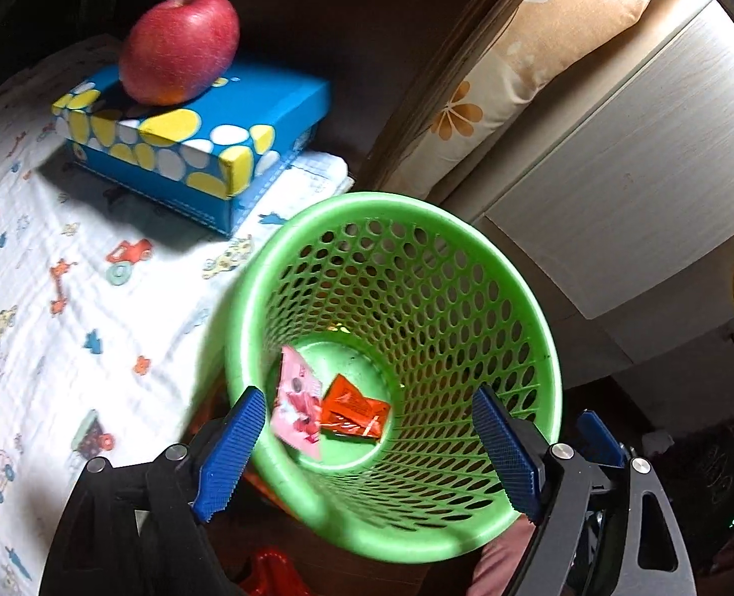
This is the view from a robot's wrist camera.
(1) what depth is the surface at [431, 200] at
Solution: Looks like 82.6 cm.
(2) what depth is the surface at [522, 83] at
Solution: Looks like 38.0 cm.
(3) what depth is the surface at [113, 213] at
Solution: Looks like 18.8 cm.
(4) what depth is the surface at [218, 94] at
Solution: Looks like 17.0 cm.
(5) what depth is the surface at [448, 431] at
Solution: Looks like 31.6 cm.
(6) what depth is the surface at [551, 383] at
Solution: Looks like 23.6 cm.
